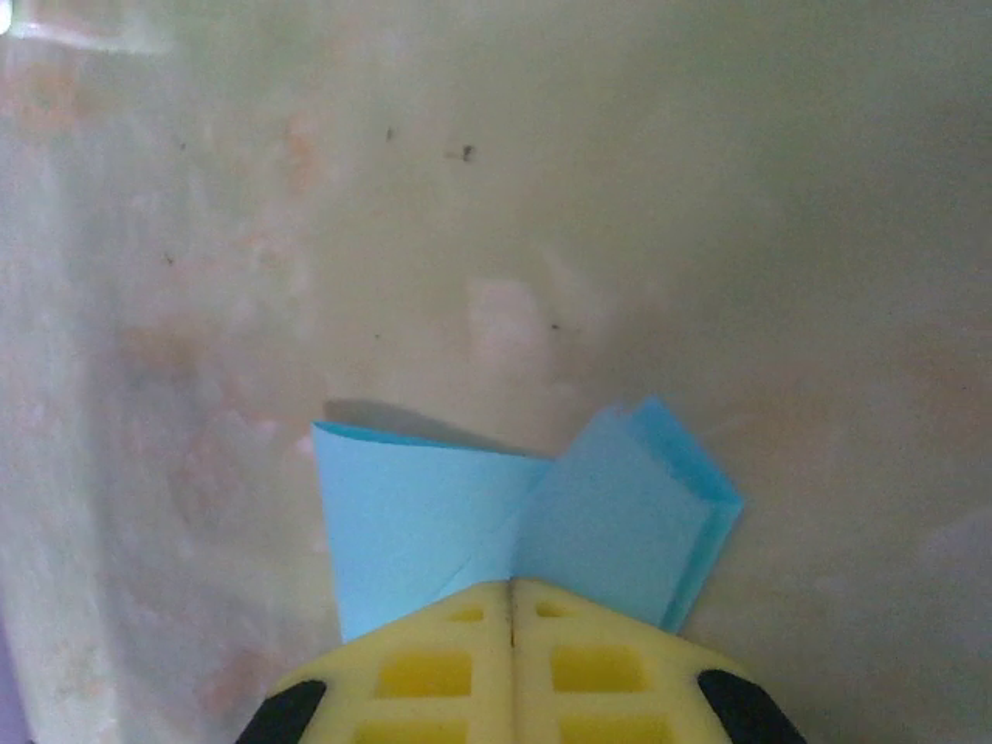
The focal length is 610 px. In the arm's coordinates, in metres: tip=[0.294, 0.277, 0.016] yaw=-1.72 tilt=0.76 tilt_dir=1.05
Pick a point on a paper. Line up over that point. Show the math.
Paper: at (622, 523)
Where the gripper would land: (522, 602)
Error right in the picture ≈ 0.019 m
Error up in the picture ≈ 0.018 m
Picture right, in the arm's axes = (cos(yaw), sin(yaw)) = (cos(-1.72), sin(-1.72)) = (-0.149, -0.989)
Picture up, in the arm's axes = (-sin(yaw), cos(yaw)) = (0.989, -0.149)
Move = error right · picture right + error up · picture up = 0.019 · (-0.149, -0.989) + 0.018 · (0.989, -0.149) = (0.015, -0.021) m
Goal = tip + move = (0.294, 0.277) + (0.015, -0.021) = (0.309, 0.256) m
Length of the move = √(0.015² + (-0.021)²) = 0.026 m
Already lined up (within 0.02 m)? 0.026 ≥ 0.02, so no
